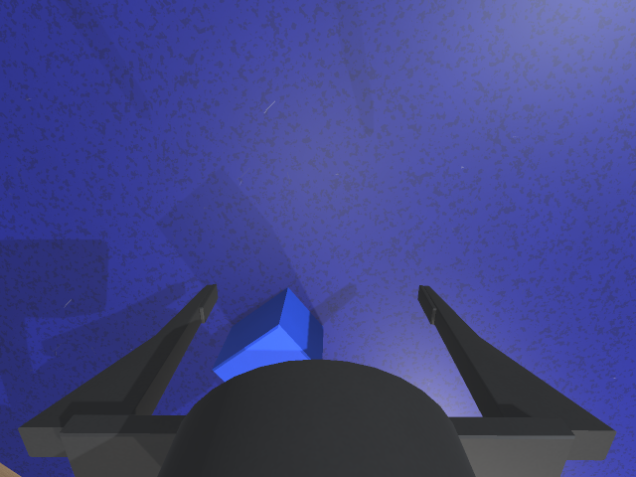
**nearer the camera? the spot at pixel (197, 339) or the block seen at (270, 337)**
The block seen at (270, 337) is closest.

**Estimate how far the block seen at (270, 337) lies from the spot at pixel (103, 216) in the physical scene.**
The distance is about 4.8 inches.

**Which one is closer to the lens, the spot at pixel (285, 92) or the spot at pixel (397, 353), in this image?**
Pretty sure it's the spot at pixel (285, 92).

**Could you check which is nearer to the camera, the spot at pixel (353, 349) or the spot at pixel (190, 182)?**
It looks like the spot at pixel (190, 182) is nearer.

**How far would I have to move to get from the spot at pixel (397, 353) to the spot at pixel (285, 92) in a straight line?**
Around 6.7 inches, point to point.

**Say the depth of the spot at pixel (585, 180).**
Roughly 7.2 inches.

